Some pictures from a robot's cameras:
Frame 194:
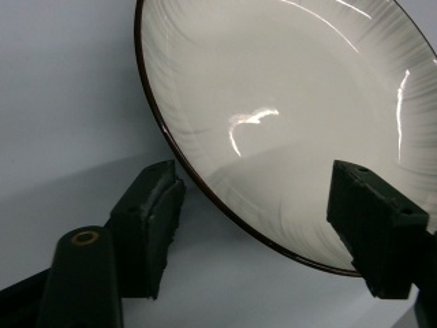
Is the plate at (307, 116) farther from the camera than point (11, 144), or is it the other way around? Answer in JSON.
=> {"result": "plate at (307, 116)"}
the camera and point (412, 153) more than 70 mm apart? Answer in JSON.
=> {"result": true}
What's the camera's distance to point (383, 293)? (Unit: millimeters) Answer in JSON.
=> {"result_mm": 73}
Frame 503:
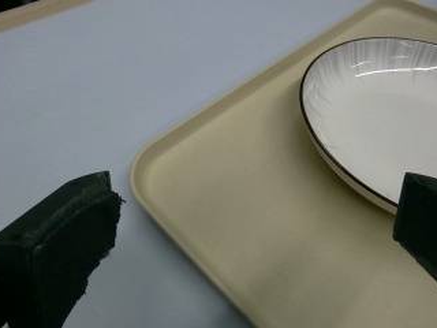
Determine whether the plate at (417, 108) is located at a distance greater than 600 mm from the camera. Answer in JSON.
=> {"result": false}
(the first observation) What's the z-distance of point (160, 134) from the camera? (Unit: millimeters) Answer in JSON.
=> {"result_mm": 140}
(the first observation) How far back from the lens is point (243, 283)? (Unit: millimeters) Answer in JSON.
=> {"result_mm": 130}
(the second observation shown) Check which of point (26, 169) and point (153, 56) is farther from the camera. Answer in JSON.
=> {"result": "point (153, 56)"}
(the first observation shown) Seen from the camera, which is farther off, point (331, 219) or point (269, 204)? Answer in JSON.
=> {"result": "point (269, 204)"}
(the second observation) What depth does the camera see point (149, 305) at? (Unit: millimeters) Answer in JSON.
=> {"result_mm": 164}
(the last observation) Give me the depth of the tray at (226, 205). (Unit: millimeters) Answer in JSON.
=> {"result_mm": 195}
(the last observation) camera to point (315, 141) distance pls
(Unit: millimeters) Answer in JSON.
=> {"result_mm": 190}
